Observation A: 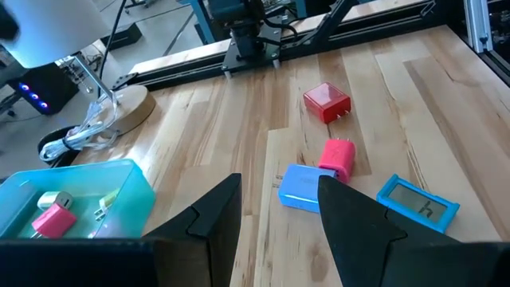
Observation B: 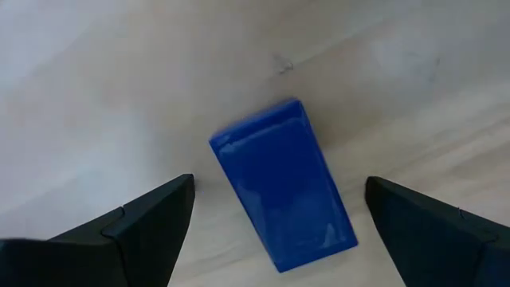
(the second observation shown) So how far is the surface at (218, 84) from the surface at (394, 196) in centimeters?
~7.4 cm
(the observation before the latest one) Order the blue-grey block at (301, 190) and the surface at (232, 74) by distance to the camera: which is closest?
Pretty sure it's the blue-grey block at (301, 190).
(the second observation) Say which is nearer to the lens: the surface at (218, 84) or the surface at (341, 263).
That's the surface at (218, 84).
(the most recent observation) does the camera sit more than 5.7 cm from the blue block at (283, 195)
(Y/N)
Y.
